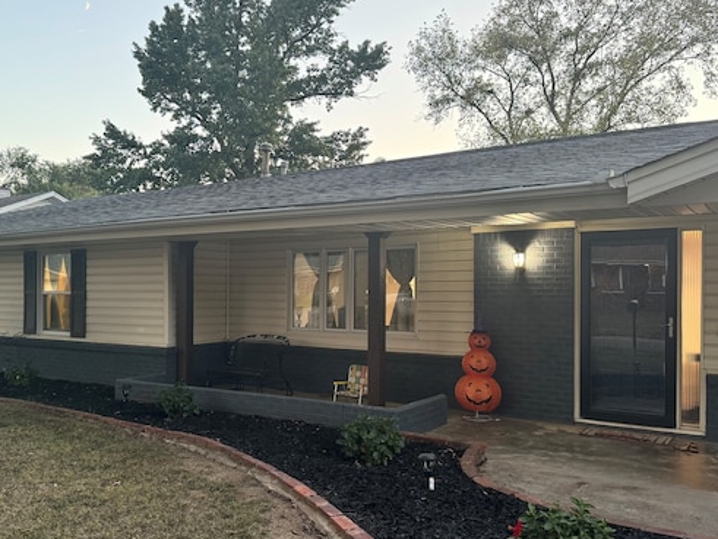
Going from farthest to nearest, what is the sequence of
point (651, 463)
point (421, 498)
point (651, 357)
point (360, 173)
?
point (360, 173) > point (651, 357) > point (651, 463) > point (421, 498)

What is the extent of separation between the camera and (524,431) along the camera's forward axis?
20.8ft

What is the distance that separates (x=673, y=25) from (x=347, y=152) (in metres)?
12.1

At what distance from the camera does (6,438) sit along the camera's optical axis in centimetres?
594

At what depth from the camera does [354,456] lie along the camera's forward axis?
516cm

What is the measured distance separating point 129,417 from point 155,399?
615 mm

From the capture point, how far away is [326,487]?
4.41 meters

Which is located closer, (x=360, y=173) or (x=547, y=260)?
(x=547, y=260)

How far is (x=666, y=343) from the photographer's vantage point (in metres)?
6.22

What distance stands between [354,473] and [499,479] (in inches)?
44.1

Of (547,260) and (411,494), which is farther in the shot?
(547,260)

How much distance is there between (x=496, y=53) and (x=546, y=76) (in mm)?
2046

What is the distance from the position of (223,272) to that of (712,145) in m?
7.02

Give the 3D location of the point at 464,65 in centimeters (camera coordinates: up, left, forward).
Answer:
(780, -399, 2380)

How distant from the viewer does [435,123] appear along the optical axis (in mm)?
24523

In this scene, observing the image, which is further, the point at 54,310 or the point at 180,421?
the point at 54,310

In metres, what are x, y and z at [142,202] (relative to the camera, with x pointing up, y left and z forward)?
(1.13, 3.65, 10.15)

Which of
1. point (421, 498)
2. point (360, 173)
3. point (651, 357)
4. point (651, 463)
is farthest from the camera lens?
point (360, 173)

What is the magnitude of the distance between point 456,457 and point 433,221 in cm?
219

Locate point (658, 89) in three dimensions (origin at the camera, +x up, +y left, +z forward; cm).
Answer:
(625, -1043, 2200)

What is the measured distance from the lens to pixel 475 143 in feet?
79.6

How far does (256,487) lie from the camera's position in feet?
14.9

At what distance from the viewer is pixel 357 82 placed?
977 inches
